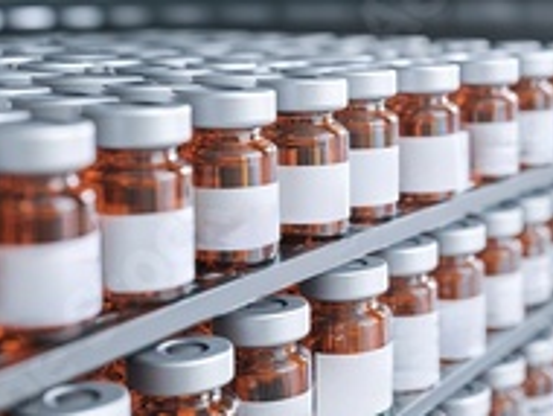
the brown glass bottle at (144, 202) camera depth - 46 centimetres
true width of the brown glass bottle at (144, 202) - 2 centimetres
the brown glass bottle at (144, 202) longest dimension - 4 centimetres
